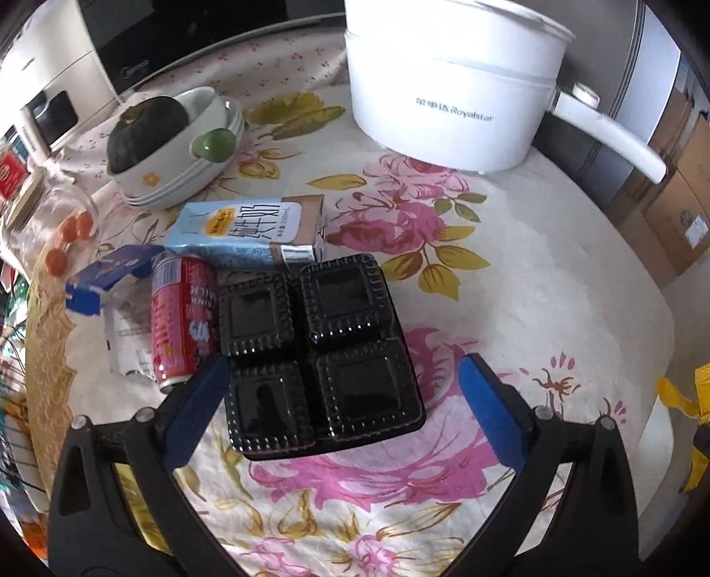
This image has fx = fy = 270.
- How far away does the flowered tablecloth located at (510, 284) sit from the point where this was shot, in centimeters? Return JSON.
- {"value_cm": 17.9}
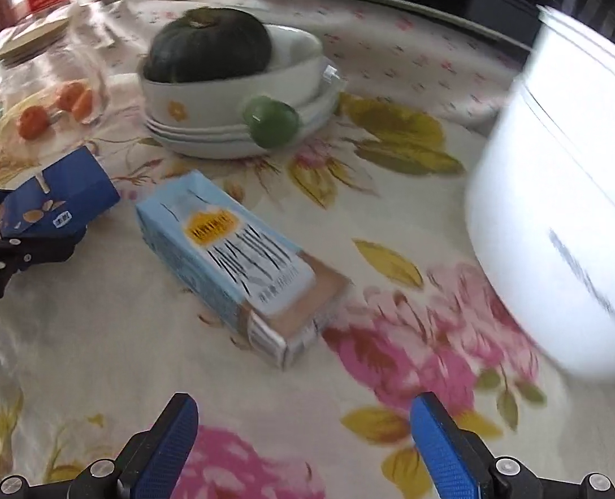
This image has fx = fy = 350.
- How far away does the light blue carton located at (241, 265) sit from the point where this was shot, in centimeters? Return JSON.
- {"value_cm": 16.4}
